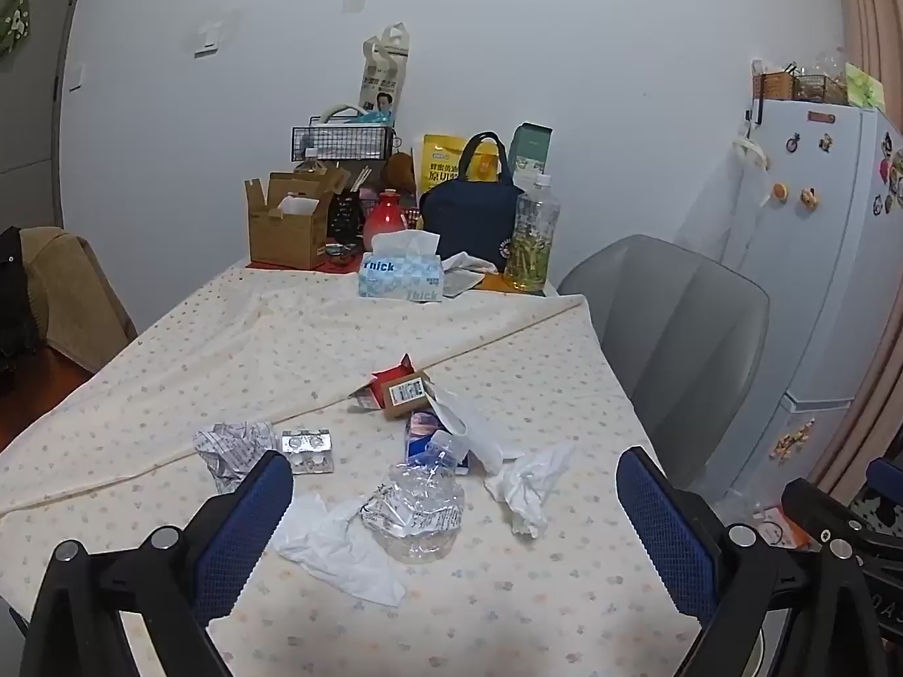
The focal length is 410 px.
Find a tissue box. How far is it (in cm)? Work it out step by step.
Location: (406, 278)
Opposite edges: (358, 276), (443, 278)
Size in pixels = sqrt((443 - 358)**2 + (278 - 276)**2) = 85 px
Real size ~ 13.5 cm
Distance = focal length * real size / size in pixels = 410 * 13.5 / 85 = 65.1 cm
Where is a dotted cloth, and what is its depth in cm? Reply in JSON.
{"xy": [520, 653], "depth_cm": 20.3}
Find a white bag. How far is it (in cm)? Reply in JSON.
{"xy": [385, 51], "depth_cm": 84.0}
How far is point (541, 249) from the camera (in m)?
0.775
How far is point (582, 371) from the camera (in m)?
0.548
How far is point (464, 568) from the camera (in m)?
0.263
